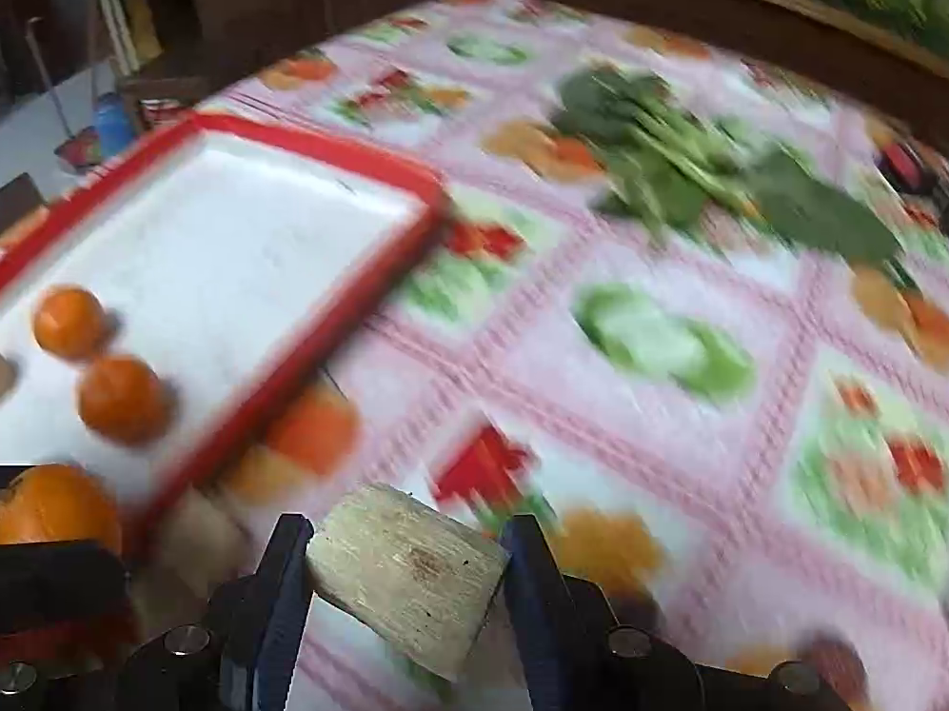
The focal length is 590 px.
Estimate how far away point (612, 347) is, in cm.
23.8
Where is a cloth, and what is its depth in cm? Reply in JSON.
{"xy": [740, 469], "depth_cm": 19.6}
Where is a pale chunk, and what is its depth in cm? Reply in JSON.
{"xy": [406, 579], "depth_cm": 9.8}
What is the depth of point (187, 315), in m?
0.269
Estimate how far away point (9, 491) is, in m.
0.114
